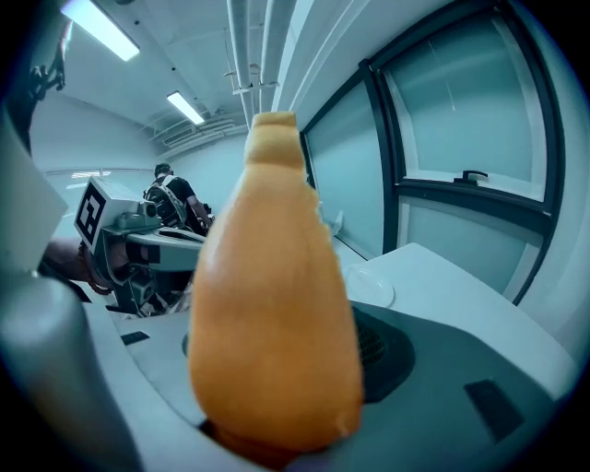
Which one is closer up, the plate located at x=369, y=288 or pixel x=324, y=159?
The plate located at x=369, y=288 is nearer the lens.
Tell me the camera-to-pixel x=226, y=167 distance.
It's roughly 3.37 m from the lens.
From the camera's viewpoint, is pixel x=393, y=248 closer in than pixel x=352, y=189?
yes
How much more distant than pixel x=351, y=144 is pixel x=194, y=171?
It's 2.07 m farther away.
